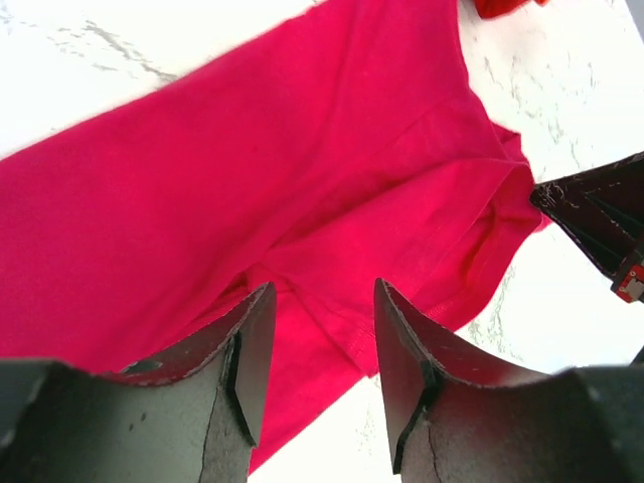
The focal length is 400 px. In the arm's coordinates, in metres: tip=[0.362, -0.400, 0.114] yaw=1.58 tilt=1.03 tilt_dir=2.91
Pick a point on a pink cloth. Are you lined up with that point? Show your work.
Pink cloth: at (329, 158)
Going straight down, the gripper lands at: (269, 289)
Error right in the picture: about 0.037 m
Error up in the picture: about 0.081 m
Picture right, in the arm's axes = (cos(yaw), sin(yaw)) = (cos(1.58), sin(1.58)) = (-0.009, 1.000)
Picture up, in the arm's axes = (-sin(yaw), cos(yaw)) = (-1.000, -0.009)
Move = error right * picture right + error up * picture up = 0.037 * (-0.009, 1.000) + 0.081 * (-1.000, -0.009) = (-0.081, 0.036) m
New position = tip + move = (0.362, -0.400) + (-0.081, 0.036) = (0.281, -0.364) m
Length of the move = sqrt((-0.081)^2 + 0.036^2) = 0.089 m
Lined up (within 0.02 m)? 0.089 >= 0.02, so no
